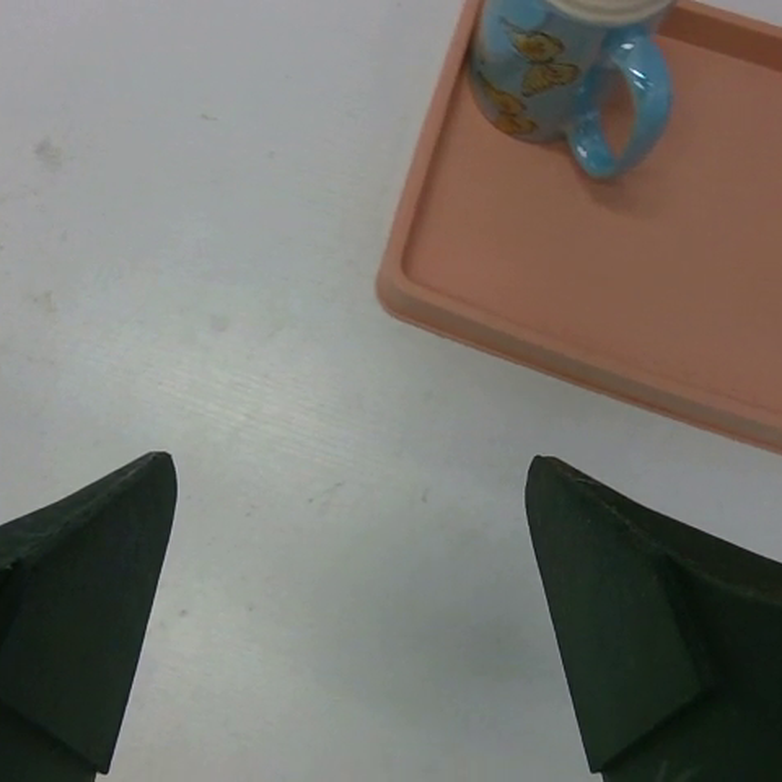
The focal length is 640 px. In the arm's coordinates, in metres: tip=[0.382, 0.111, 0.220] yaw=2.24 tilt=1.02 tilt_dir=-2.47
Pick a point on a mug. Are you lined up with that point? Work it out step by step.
Mug: at (546, 61)
Where the gripper would land if it went straight down: (358, 478)
Offset right in the picture ≈ 0.092 m
Offset up in the picture ≈ 0.200 m
Picture right, in the arm's axes = (cos(yaw), sin(yaw)) = (cos(2.24), sin(2.24)) = (-0.620, 0.784)
Picture up, in the arm's axes = (-sin(yaw), cos(yaw)) = (-0.784, -0.620)
Move = offset right · picture right + offset up · picture up = 0.092 · (-0.620, 0.784) + 0.200 · (-0.784, -0.620) = (-0.214, -0.052) m
Target = tip + move = (0.382, 0.111) + (-0.214, -0.052) = (0.168, 0.059) m
Distance to move = √((-0.214)² + (-0.052)²) = 0.220 m
Lined up (within 0.02 m)? 0.220 ≥ 0.02, so no
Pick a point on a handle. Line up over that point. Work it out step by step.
Handle: at (632, 49)
Where the gripper would land if it went straight down: (358, 478)
Offset right in the picture ≈ 0.125 m
Offset up in the picture ≈ 0.192 m
Picture right, in the arm's axes = (cos(yaw), sin(yaw)) = (cos(2.24), sin(2.24)) = (-0.620, 0.784)
Picture up, in the arm's axes = (-sin(yaw), cos(yaw)) = (-0.784, -0.620)
Move = offset right · picture right + offset up · picture up = 0.125 · (-0.620, 0.784) + 0.192 · (-0.784, -0.620) = (-0.228, -0.021) m
Target = tip + move = (0.382, 0.111) + (-0.228, -0.021) = (0.154, 0.090) m
Distance to move = √((-0.228)² + (-0.021)²) = 0.229 m
Lined up to begin with (within 0.02 m)? 0.229 ≥ 0.02, so no
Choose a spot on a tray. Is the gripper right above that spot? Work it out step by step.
Tray: at (698, 289)
Where the gripper would land if it went straight down: (358, 478)
Offset right in the picture ≈ 0.197 m
Offset up in the picture ≈ 0.109 m
Picture right, in the arm's axes = (cos(yaw), sin(yaw)) = (cos(2.24), sin(2.24)) = (-0.620, 0.784)
Picture up, in the arm's axes = (-sin(yaw), cos(yaw)) = (-0.784, -0.620)
Move = offset right · picture right + offset up · picture up = 0.197 · (-0.620, 0.784) + 0.109 · (-0.784, -0.620) = (-0.208, 0.087) m
Target = tip + move = (0.382, 0.111) + (-0.208, 0.087) = (0.174, 0.198) m
Distance to move = √((-0.208)² + 0.087²) = 0.225 m
Lined up (within 0.02 m)? 0.225 ≥ 0.02, so no
